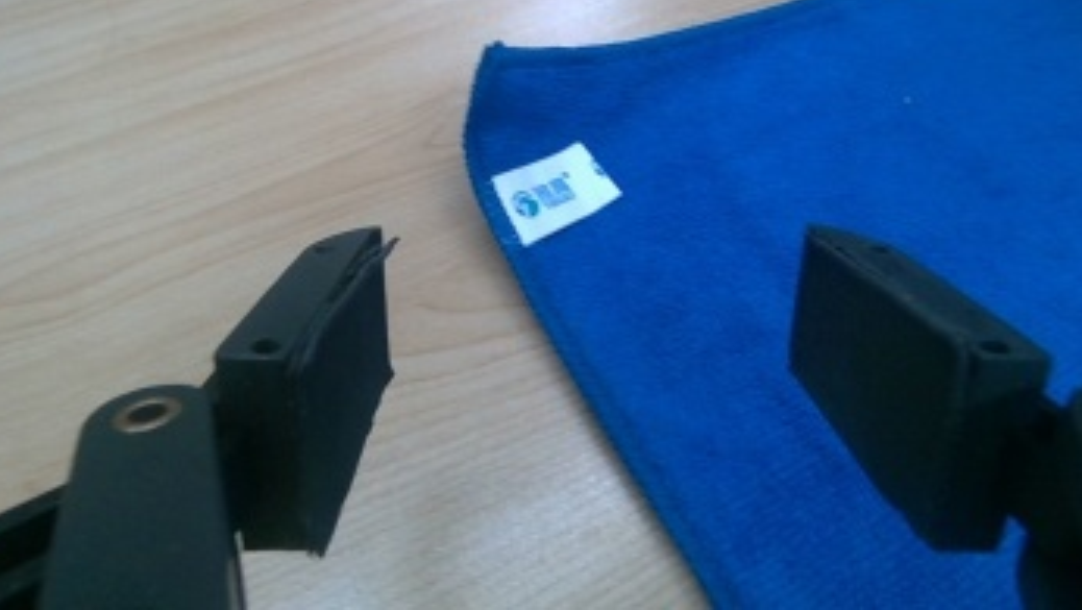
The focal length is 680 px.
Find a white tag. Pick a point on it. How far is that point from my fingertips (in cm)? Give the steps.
Where the fingertips would meet: pixel (577, 279), depth ≈ 11.4 cm
White tag: pixel (555, 192), depth ≈ 18.7 cm
Forward = object depth - fingertip depth = 18.7 - 11.4 = 7.3 cm
Right of the fingertips ≈ 0.0 cm
Down from the fingertips ≈ -1.9 cm
Total distance = sqrt(forward^2 + right^2 + down^2) = sqrt(7.3^2 + 0.0^2 + (-1.9)^2) = 7.5 cm
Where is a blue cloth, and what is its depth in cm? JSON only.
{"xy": [936, 111], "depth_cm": 21.6}
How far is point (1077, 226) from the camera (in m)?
0.189
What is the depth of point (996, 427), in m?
0.066
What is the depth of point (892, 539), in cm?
14.0
